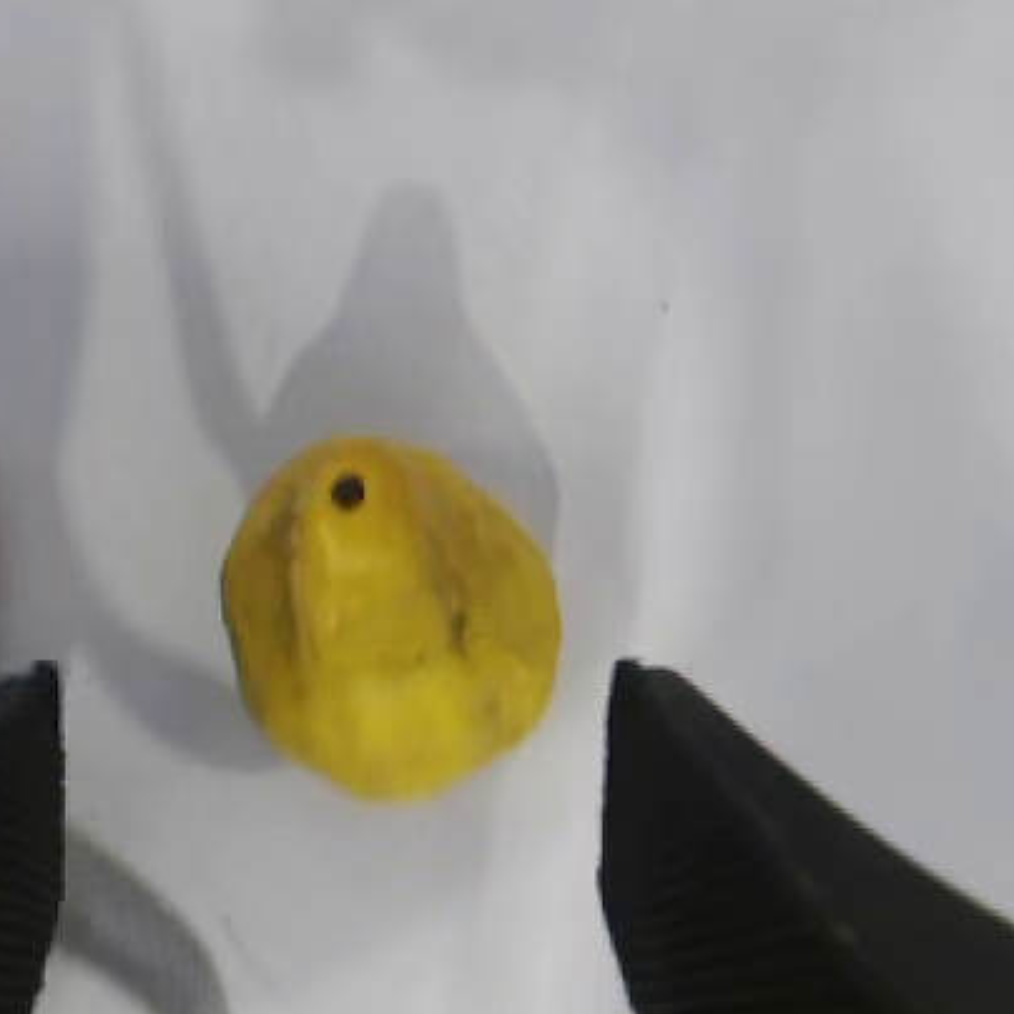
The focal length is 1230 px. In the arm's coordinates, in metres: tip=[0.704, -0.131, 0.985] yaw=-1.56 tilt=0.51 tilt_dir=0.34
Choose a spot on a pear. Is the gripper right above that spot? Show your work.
Pear: at (387, 611)
Spot straight below the gripper: (411, 664)
Error right in the picture ≈ -0.004 m
Error up in the picture ≈ 0.010 m
Picture right, in the arm's axes = (cos(yaw), sin(yaw)) = (cos(-1.56), sin(-1.56)) = (0.011, -1.000)
Picture up, in the arm's axes = (-sin(yaw), cos(yaw)) = (1.000, 0.011)
Move = error right × picture right + error up × picture up = -0.004 × (0.011, -1.000) + 0.010 × (1.000, 0.011) = (0.010, 0.004) m
Target = tip + move = (0.704, -0.131) + (0.010, 0.004) = (0.714, -0.127) m
Distance to move = √(0.010² + 0.004²) = 0.011 m
Lined up (within 0.02 m)? 0.011 < 0.02, so yes
